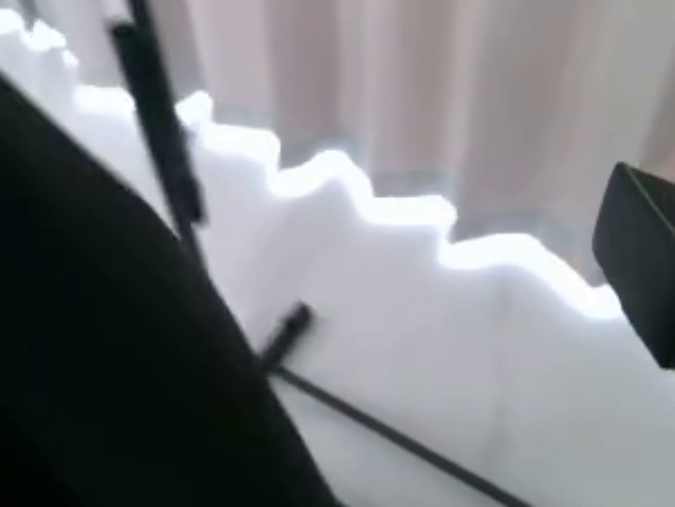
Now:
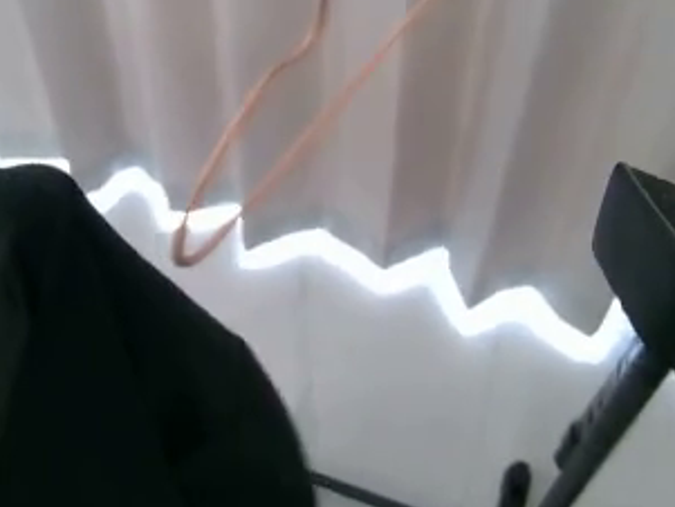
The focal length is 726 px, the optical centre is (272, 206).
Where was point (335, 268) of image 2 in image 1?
[541, 280]
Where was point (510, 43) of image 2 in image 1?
out of view
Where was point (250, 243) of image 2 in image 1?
[452, 242]
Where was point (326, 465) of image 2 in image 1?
[516, 485]
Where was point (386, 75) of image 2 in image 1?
[647, 84]
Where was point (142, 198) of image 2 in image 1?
[342, 183]
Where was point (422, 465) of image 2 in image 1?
[624, 505]
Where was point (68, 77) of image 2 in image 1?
[291, 56]
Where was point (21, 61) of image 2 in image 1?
[246, 37]
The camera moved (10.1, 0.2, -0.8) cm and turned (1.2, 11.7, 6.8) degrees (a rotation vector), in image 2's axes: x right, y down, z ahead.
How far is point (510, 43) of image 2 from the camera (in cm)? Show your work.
In image 1: out of view, so can't triangulate
Depth by eye ≈ 86.0 cm
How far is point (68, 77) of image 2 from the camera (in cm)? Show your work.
In image 1: (291, 56)
Lens distortion: small
Corrected for the turn = (291, 56) rotated by (-1.2, -11.7, -6.8) degrees = (125, 77)
Disparity in x = 125 - 68 = 57 px
Pixels from centre = 125 - 272 = -147 px
Depth = (focal length × move right - pixels from centre × move ahead) / disparity = (726 × 10.1 - (-147) × (-0.8)) / 57 = (7332.6 - 117.6) / 57 = 7215 / 57 = 126.6 cm
